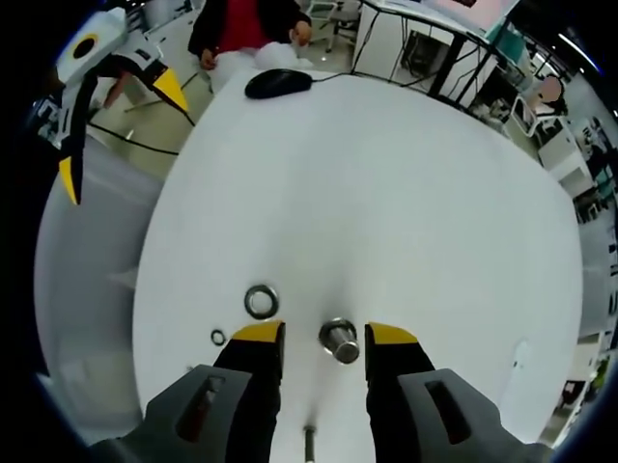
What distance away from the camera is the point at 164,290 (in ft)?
0.61

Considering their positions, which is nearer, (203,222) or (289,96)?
(203,222)

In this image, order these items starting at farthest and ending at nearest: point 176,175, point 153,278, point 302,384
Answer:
point 176,175 > point 153,278 > point 302,384

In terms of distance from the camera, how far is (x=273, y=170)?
8.95 inches

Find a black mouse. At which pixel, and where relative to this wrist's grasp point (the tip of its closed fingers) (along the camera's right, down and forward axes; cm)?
[278,84], offset (-6.1, -29.7, 12.6)

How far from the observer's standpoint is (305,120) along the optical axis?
252 millimetres

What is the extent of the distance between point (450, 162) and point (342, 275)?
23.2 centimetres

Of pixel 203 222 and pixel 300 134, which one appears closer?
pixel 203 222

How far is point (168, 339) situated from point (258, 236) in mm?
166

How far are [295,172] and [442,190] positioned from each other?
0.622 feet

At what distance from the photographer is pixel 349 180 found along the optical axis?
0.23 meters

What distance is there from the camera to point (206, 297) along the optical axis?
7.32 inches

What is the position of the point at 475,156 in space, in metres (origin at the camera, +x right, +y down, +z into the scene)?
(0.273, -0.135, 0.251)

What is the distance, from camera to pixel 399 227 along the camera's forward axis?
211 mm

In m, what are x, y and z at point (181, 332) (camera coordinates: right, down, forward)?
(-0.149, 0.107, 0.173)

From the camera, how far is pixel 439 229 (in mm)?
212

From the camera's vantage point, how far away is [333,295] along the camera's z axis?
0.625 ft

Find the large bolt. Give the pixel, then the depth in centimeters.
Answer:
(340, 340), 13.0 centimeters

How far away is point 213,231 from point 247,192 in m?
0.06
